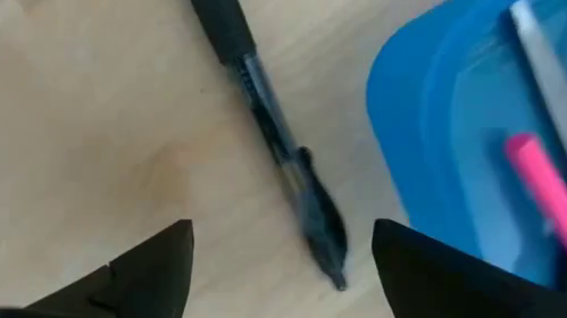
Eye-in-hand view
[request] To slide the pink pen at (559, 207) toward the black pen at (292, 156), which way should I push it, left or right, from the camera's view?
[reply] left
[request] Approaching the black pen at (292, 156) to sweep it apart from the pink pen at (559, 207): come at it from the right or left, in camera terms?
[reply] right
